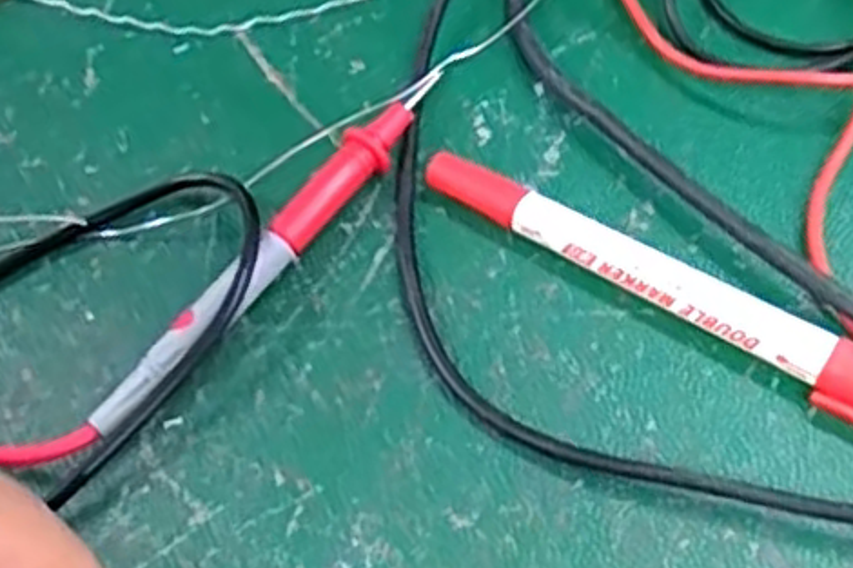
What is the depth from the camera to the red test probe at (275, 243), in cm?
23.8
